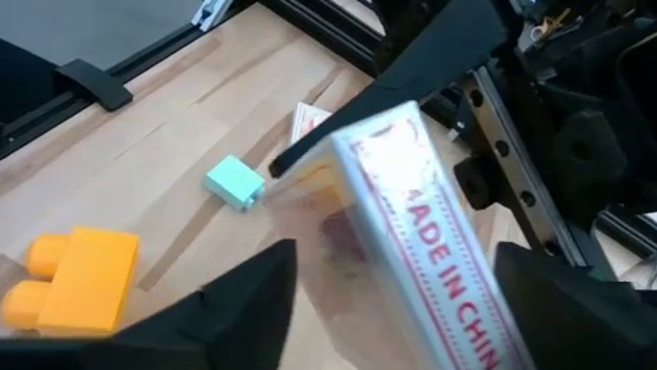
Question: What is the direct line distance between pixel x=624, y=156 and pixel x=12, y=193?
a. 71 cm b. 36 cm c. 51 cm
Answer: b

Question: What is the direct line distance between pixel x=546, y=91 and pixel x=527, y=297?
a. 8 cm b. 29 cm c. 19 cm d. 12 cm
Answer: a

Question: What is the direct line distance between pixel x=174, y=169 and pixel x=405, y=185?
a. 32 cm b. 18 cm c. 5 cm d. 10 cm
Answer: a

Question: Work out how far pixel x=527, y=297 is from the camera's viewpoint.
a. 5 cm b. 9 cm c. 3 cm
Answer: b

